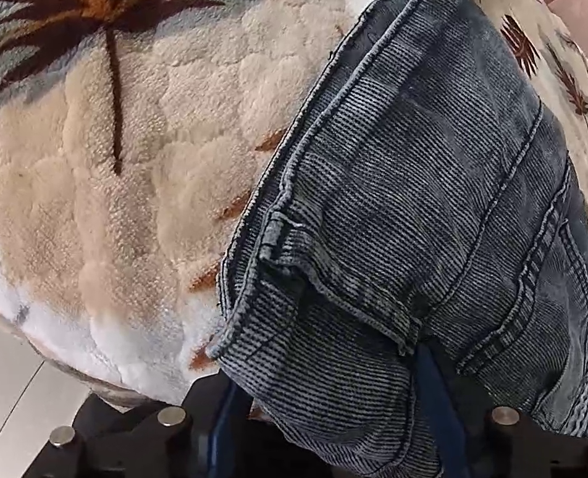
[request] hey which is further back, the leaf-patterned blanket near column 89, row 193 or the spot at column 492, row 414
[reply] The leaf-patterned blanket near column 89, row 193.
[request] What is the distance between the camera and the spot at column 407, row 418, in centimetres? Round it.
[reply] 10 centimetres.
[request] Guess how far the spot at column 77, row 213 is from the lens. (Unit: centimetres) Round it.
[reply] 10 centimetres.
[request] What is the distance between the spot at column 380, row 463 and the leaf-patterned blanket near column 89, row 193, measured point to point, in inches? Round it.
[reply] 5 inches.
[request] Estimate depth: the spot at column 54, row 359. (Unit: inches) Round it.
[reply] 5 inches.
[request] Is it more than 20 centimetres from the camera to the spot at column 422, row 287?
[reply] No.
